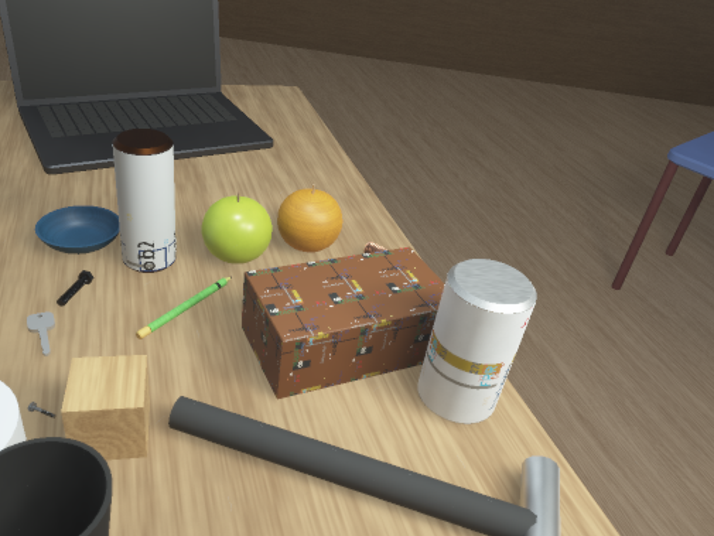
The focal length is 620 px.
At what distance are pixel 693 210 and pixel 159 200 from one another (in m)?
2.023

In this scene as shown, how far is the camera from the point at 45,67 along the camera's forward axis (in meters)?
0.869

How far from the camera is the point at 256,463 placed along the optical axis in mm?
445

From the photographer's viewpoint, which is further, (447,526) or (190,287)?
(190,287)

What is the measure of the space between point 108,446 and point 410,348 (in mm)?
253

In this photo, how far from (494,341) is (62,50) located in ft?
2.497

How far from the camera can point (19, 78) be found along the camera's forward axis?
2.810 feet

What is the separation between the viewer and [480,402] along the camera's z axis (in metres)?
0.490

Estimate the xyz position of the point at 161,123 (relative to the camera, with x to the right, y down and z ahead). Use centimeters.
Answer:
(-28.2, -20.9, 88.8)

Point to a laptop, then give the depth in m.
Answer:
(116,58), 0.917 m

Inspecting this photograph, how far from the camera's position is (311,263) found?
0.554 meters

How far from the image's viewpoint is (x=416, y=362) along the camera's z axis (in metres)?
0.553

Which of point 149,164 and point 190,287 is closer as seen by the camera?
point 149,164

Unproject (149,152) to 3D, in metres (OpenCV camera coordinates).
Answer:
(-0.183, -0.102, 0.539)

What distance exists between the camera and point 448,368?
1.570ft

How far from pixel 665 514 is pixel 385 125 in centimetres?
203.5

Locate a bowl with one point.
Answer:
(78,229)

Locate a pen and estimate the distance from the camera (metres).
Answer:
(181, 309), 0.564 metres

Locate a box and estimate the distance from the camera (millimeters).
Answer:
(340, 318), 496 millimeters

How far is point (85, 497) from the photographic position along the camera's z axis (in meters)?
0.346
